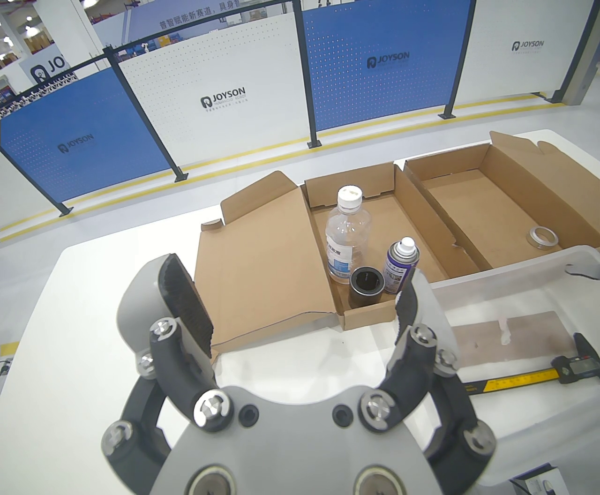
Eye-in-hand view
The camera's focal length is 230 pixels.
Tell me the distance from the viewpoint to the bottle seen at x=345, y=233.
30.5 centimeters
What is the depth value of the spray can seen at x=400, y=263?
31.4 centimeters
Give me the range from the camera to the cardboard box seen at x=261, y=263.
42.5 centimeters
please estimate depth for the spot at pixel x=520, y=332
31.2 centimeters
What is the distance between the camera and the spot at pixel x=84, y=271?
55.1 centimeters
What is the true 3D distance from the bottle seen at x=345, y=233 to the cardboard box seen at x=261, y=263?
18.3 centimeters
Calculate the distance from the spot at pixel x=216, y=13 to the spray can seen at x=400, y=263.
231.2 centimeters
